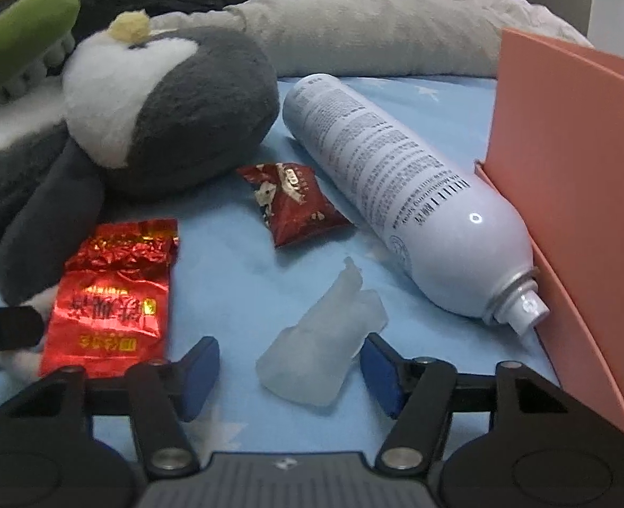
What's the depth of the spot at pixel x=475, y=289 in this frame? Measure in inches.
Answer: It's roughly 6.1 in from the lens.
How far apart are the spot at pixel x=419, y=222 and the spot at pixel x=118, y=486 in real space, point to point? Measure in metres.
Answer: It's about 0.155 m.
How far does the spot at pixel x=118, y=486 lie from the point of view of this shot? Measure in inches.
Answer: 1.8 in or so.
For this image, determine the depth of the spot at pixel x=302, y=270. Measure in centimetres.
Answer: Estimated at 20.2 cm.
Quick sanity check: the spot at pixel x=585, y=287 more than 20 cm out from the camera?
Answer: No
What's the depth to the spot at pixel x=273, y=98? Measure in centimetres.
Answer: 24.2 cm, roughly.
